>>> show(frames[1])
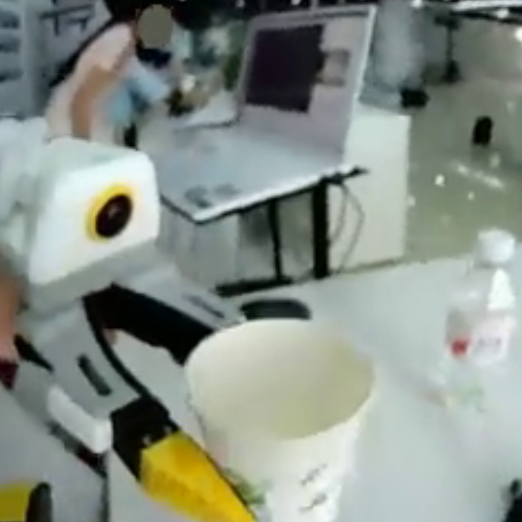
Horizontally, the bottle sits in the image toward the right.
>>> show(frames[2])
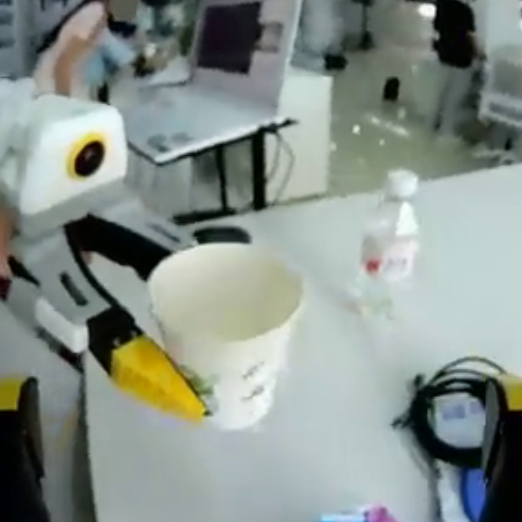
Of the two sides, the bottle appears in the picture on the right.
